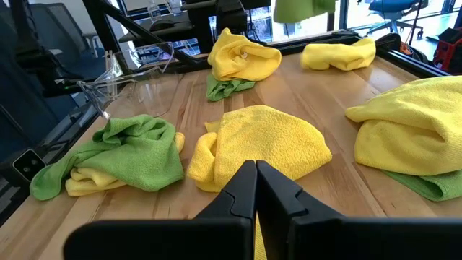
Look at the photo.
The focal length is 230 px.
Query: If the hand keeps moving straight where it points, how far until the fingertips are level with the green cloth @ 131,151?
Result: 21.1 cm
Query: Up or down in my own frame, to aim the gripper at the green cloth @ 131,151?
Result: Down
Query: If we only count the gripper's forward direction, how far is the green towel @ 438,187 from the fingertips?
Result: 12.3 cm
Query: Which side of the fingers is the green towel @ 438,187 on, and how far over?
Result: 21.3 cm to the right
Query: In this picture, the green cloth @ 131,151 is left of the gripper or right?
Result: Left
